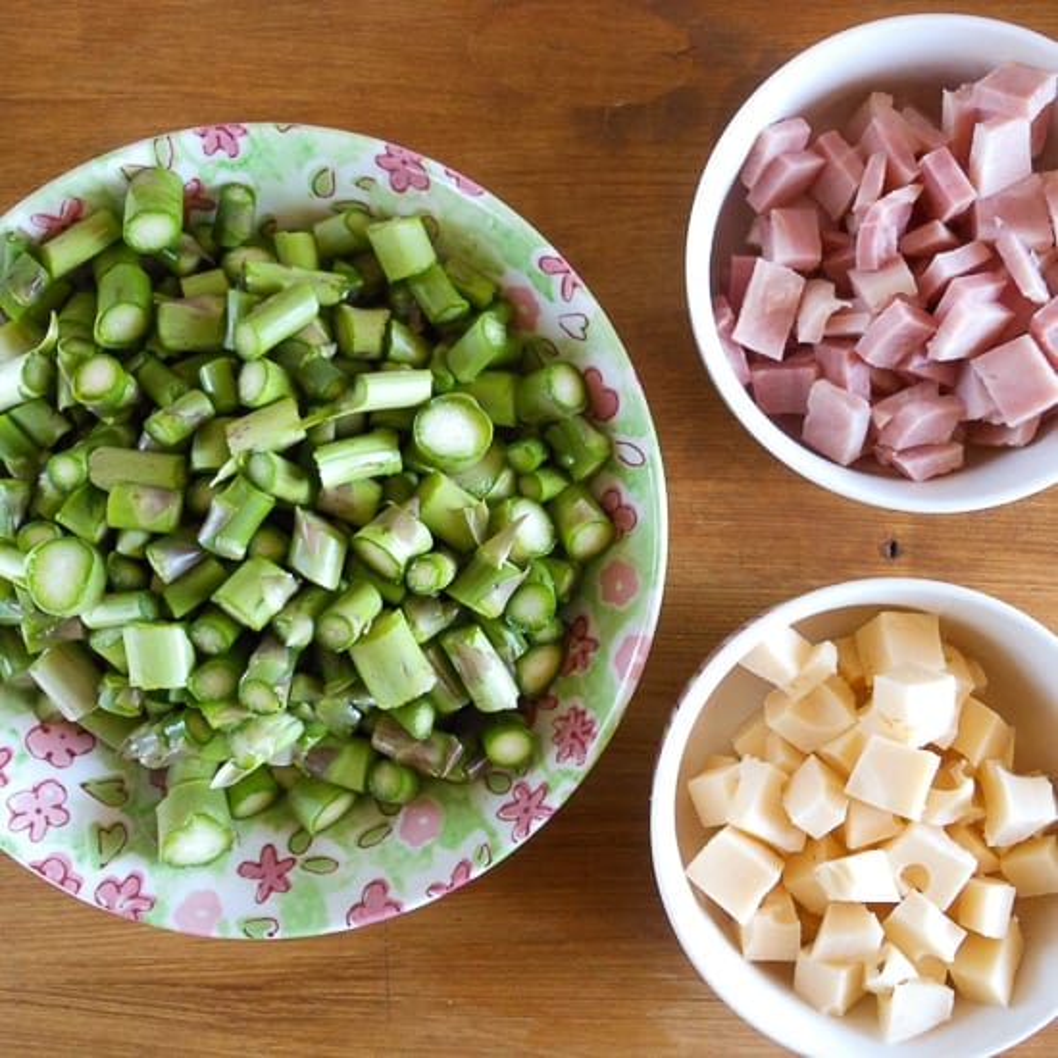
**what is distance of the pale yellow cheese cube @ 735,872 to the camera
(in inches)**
Approx. 19.2 inches

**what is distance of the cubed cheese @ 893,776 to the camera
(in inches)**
Approx. 18.8 inches

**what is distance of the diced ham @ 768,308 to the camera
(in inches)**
Approx. 19.4 inches

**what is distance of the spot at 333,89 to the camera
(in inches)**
Approx. 20.5 inches

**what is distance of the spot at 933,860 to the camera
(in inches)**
Approx. 19.0 inches

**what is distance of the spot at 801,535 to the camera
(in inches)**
Approx. 20.5 inches

